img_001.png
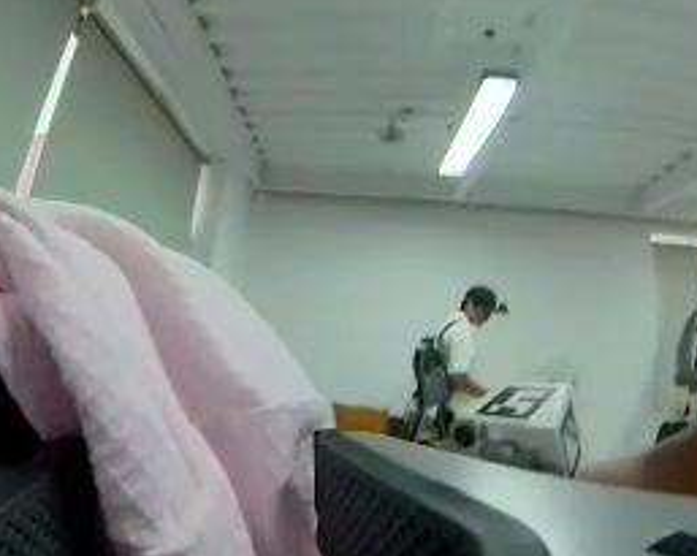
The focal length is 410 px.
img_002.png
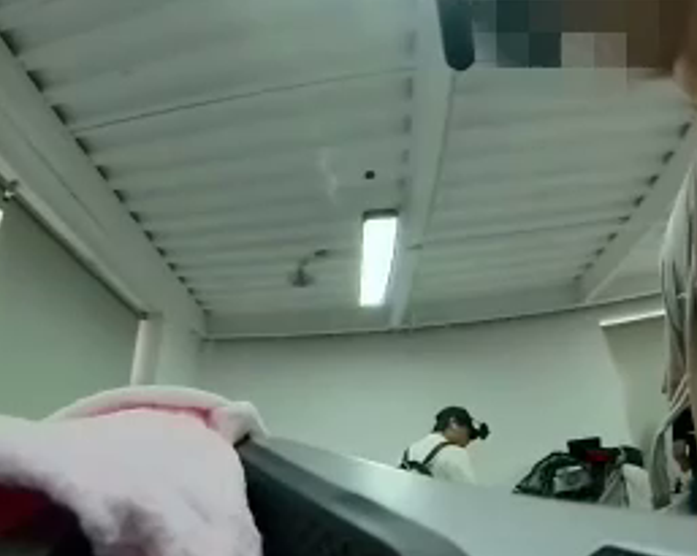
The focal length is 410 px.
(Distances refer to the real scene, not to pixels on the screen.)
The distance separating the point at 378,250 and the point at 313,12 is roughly 133 cm.
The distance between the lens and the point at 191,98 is 175 cm.
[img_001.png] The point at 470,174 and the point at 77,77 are 297 cm apart.
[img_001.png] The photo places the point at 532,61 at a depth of 205 cm.
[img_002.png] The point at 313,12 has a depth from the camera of 149 cm.
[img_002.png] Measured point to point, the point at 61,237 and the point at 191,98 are 118 cm apart.
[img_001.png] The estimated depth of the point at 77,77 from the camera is 139 cm.
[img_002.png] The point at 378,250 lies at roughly 241 cm from the camera.
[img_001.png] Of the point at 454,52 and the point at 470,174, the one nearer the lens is the point at 454,52.
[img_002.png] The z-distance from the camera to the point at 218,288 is 347 cm.
